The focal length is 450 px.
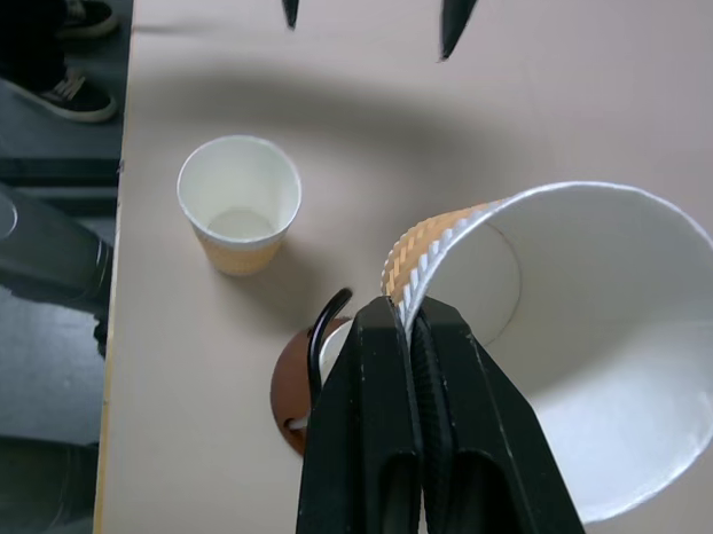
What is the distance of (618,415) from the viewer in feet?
0.34

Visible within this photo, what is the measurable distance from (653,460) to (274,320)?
0.886 feet

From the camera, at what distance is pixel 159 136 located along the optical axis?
0.36 metres

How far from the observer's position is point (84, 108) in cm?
104.1

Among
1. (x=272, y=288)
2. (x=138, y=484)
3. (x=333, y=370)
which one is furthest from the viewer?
(x=272, y=288)

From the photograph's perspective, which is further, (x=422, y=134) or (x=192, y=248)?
(x=422, y=134)

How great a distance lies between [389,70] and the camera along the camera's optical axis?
435 millimetres

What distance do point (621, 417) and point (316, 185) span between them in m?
0.31

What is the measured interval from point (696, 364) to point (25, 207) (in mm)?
498

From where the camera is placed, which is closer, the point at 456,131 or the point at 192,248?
the point at 192,248

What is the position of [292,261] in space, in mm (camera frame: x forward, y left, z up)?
(350, 49, 4)

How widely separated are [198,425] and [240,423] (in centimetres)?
2.7

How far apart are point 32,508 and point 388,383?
50.8cm

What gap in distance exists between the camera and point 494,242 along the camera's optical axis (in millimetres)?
144

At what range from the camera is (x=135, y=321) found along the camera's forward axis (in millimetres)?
312

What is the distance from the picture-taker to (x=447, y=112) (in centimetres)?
43.5

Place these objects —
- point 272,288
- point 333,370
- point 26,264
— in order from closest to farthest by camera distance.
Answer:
1. point 333,370
2. point 272,288
3. point 26,264

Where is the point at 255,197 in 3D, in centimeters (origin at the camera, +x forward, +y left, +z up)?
(34.1, 7.7, 5.2)

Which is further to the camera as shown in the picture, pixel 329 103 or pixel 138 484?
pixel 329 103

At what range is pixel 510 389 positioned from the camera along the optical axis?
2.62 inches

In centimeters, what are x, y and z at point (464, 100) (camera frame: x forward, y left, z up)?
(44.5, -10.7, 16.5)

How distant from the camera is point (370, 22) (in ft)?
1.48

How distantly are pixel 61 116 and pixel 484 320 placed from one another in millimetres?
1233
